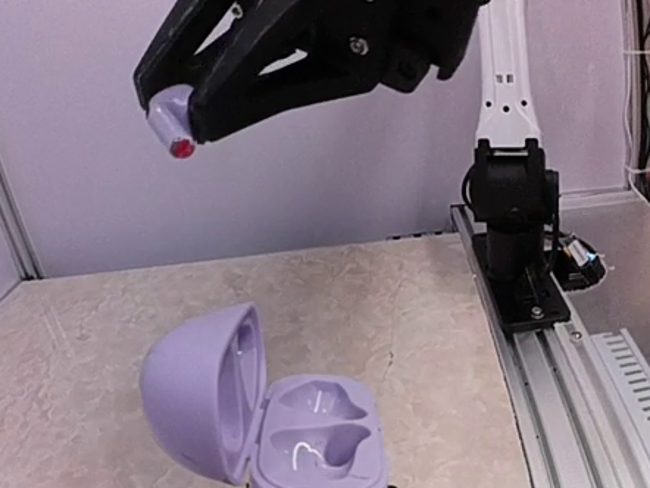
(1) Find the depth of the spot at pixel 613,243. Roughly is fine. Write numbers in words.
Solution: Twenty-two inches.
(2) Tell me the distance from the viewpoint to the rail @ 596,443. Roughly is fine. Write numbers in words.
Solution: Thirteen inches.
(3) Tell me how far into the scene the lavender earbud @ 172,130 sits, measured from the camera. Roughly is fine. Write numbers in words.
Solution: Five inches.
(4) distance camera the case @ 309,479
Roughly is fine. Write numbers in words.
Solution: Three inches.
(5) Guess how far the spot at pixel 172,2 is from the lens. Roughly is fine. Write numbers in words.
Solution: Twenty-six inches.
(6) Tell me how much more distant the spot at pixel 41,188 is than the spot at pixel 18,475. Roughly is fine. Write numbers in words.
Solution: Sixteen inches.
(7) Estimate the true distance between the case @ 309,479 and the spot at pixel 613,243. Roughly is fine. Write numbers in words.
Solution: Twenty-four inches.
